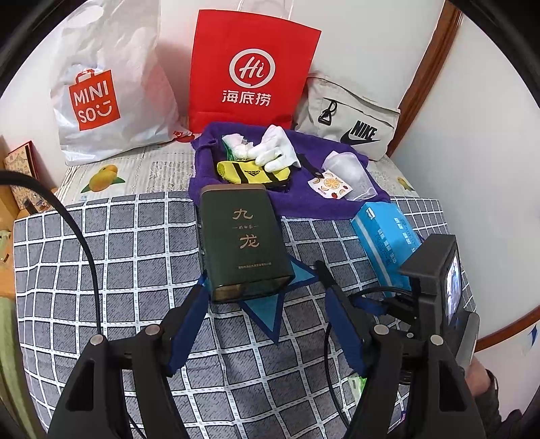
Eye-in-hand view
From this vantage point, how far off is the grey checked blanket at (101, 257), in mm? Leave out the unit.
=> 198
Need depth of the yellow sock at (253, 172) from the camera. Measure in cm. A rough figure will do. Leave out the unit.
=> 32
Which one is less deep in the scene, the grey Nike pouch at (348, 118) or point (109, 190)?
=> point (109, 190)
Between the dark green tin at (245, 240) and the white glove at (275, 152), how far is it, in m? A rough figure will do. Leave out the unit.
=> 0.19
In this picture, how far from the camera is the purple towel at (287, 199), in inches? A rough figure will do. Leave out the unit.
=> 11
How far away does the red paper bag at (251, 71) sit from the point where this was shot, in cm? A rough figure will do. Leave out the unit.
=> 30
